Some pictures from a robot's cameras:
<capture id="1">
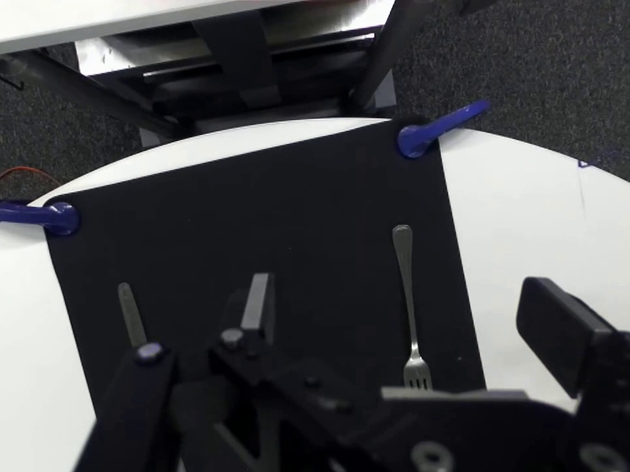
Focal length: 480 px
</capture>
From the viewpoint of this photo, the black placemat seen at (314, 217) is 42.7 cm away.
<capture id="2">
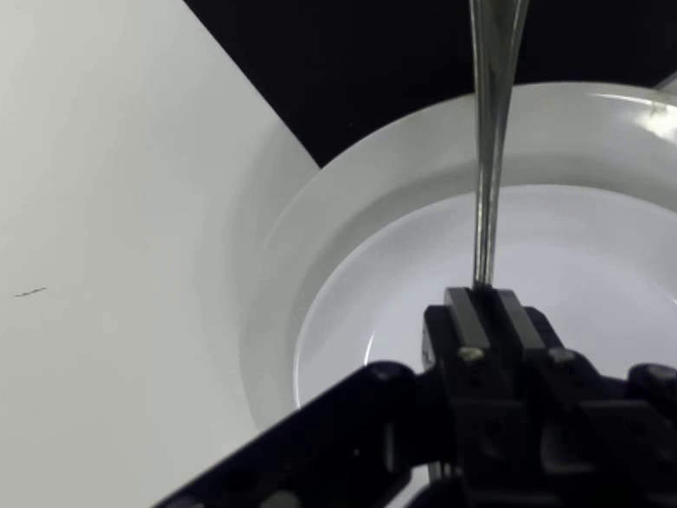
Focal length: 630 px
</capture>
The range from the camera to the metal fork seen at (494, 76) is 15.8 cm.
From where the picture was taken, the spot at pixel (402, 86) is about 22.1 cm away.
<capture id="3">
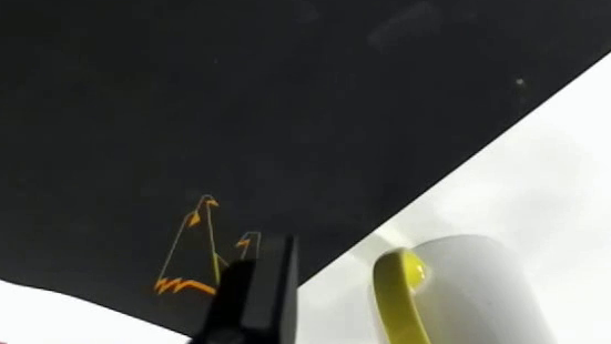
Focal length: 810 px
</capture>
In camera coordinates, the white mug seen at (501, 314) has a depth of 33.3 cm.
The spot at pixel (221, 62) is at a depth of 27.6 cm.
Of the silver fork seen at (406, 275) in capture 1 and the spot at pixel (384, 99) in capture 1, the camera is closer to the silver fork seen at (406, 275) in capture 1.
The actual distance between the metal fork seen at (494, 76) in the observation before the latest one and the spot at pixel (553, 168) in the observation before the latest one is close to 5.3 cm.
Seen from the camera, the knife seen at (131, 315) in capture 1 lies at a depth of 44.0 cm.
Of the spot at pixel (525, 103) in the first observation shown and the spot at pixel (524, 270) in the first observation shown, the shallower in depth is the spot at pixel (524, 270) in the first observation shown.
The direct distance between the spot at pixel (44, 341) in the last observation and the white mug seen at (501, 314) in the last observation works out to 20.1 cm.
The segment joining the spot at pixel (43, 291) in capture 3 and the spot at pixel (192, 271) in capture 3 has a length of 6.1 cm.
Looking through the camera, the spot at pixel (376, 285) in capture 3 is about 32.0 cm away.
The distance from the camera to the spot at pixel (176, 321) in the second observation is 29.4 cm.
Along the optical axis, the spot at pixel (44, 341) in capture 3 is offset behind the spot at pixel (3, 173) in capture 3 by 7.6 cm.
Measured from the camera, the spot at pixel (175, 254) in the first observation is 43.3 cm away.
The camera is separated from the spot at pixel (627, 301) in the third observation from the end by 43.4 cm.
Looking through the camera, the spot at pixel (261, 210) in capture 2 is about 25.8 cm away.
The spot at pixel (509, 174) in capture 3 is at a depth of 34.2 cm.
